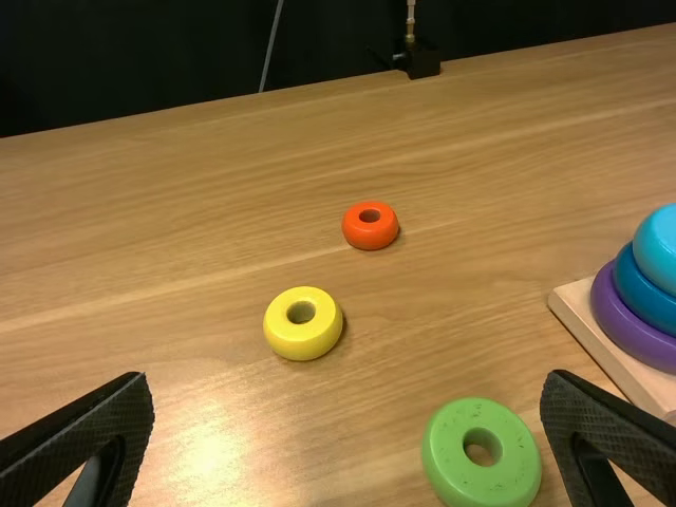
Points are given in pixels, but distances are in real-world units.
From the point at (614, 325) to the point at (367, 285) it is 0.147 m.
Comparing the point at (443, 179) with the point at (305, 468), the nearer to the camera is the point at (305, 468).
The image puts the point at (367, 285) at a depth of 0.290 m.
The distance separating the point at (260, 48) and the point at (305, 468) is roughly 0.617 m.
From where the picture was taken, the point at (162, 352) is about 0.261 m away.
The depth of the point at (143, 203) is 0.390 m.
